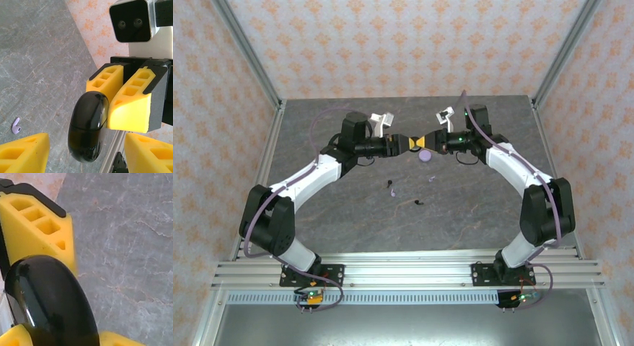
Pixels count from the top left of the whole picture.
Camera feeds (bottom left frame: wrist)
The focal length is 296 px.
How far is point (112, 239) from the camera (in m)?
0.462
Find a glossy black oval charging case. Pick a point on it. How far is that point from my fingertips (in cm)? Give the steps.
Where the fingertips would meet: pixel (71, 345), depth ≈ 9.3 cm
Glossy black oval charging case: pixel (56, 320), depth ≈ 8.0 cm
Forward = object depth − fingertip depth = 8.0 − 9.3 = -1.3 cm
Right of the fingertips ≈ -0.4 cm
Down from the fingertips ≈ -1.2 cm
Distance = √(forward² + right² + down²) = √((-1.3)² + (-0.4)² + (-1.2)²) = 1.8 cm
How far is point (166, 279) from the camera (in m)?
0.350
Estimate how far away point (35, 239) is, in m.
0.141
